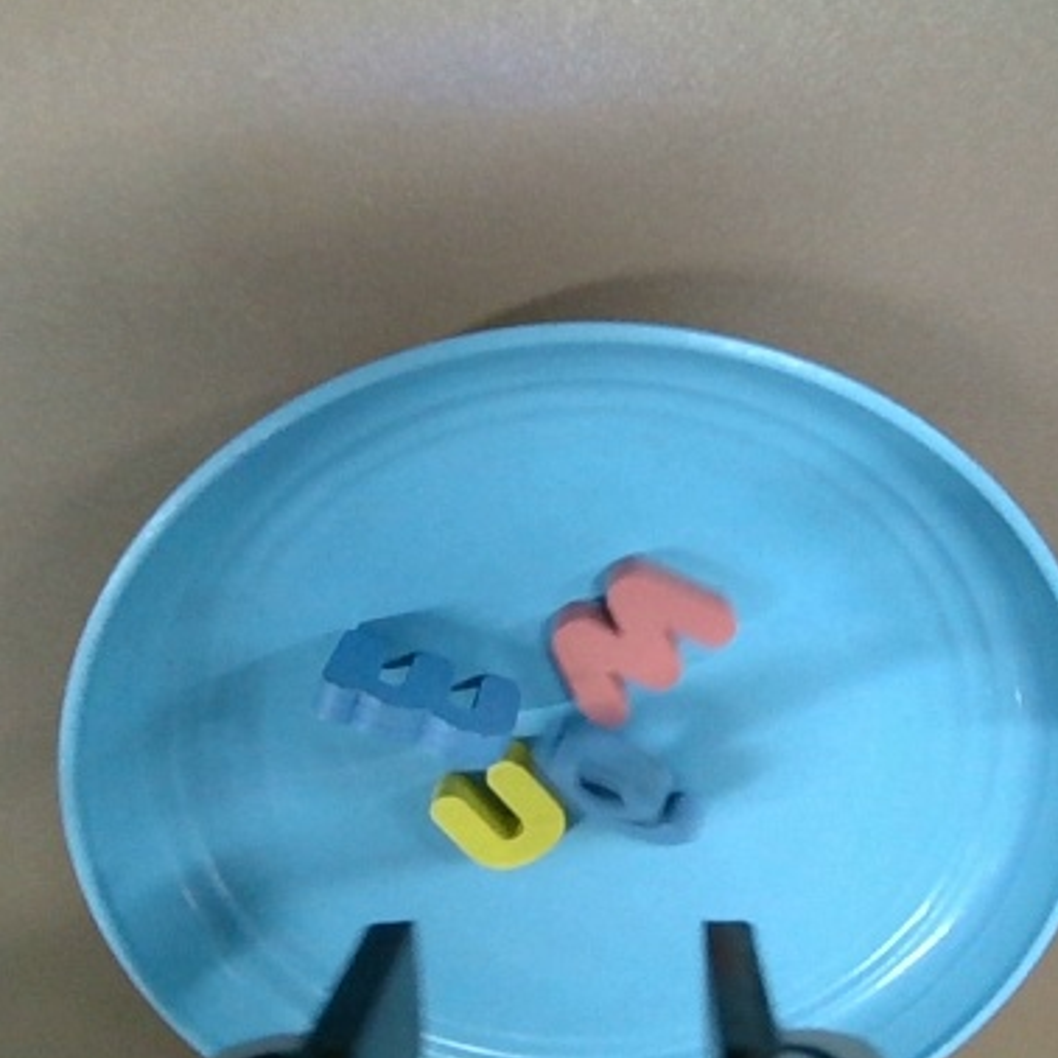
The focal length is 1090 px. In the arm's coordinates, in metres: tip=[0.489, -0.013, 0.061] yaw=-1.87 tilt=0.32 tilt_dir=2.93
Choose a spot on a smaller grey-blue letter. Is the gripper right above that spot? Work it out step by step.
Smaller grey-blue letter: pixel (639, 793)
Going straight down, the gripper lands at: (563, 750)
Offset right in the picture: about 0.014 m
Offset up in the picture: about -0.009 m
Picture right, in the arm's axes = (cos(yaw), sin(yaw)) = (cos(-1.87), sin(-1.87)) = (-0.295, -0.956)
Picture up, in the arm's axes = (-sin(yaw), cos(yaw)) = (0.956, -0.295)
Move = offset right * picture right + offset up * picture up = 0.014 * (-0.295, -0.956) + (-0.009) * (0.956, -0.295) = (-0.013, -0.011) m
Target = tip + move = (0.489, -0.013) + (-0.013, -0.011) = (0.476, -0.024) m
Distance to move = sqrt((-0.013)^2 + (-0.011)^2) = 0.017 m
Lined up (within 0.02 m)? 0.017 < 0.02, so yes
